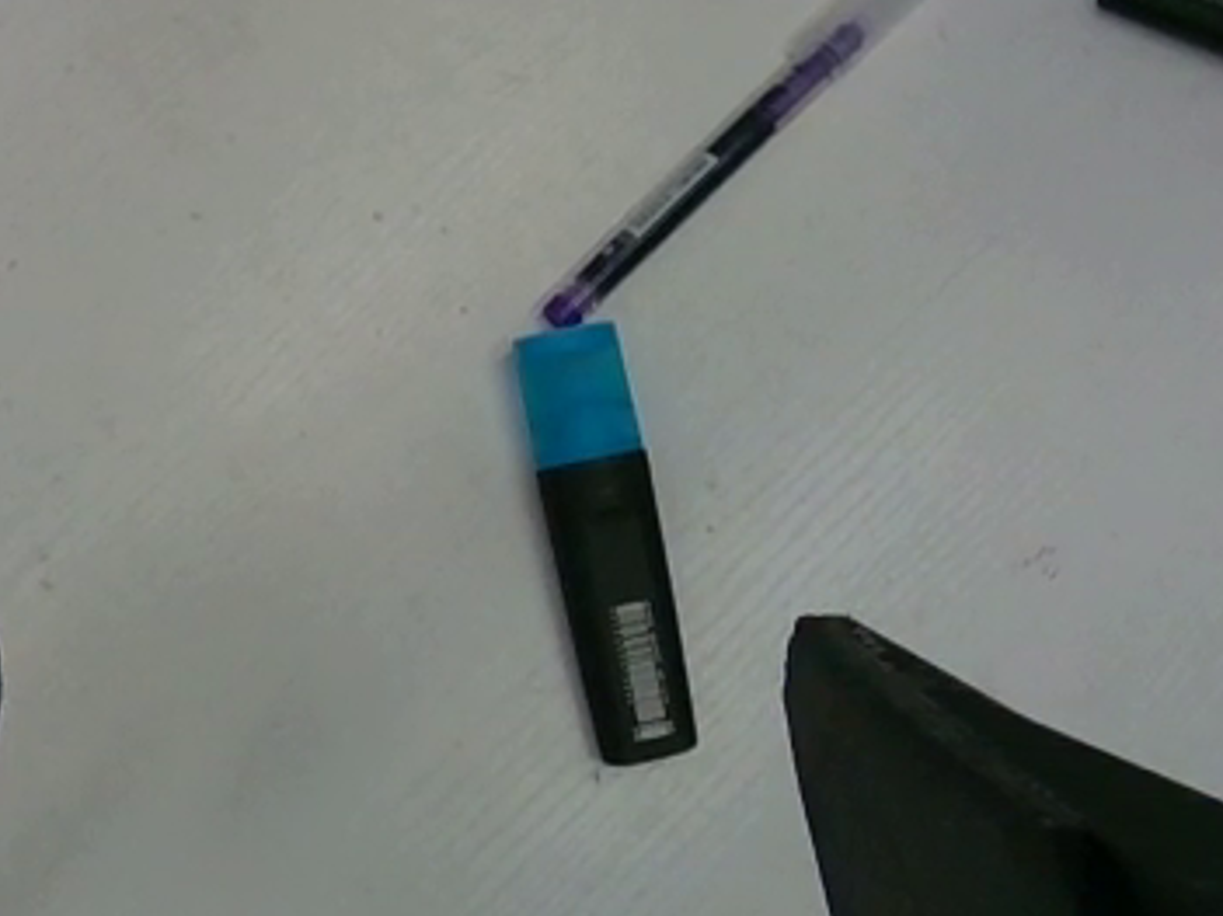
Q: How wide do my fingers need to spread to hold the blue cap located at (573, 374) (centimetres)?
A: 2.5
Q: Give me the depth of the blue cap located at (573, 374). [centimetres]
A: 32.3
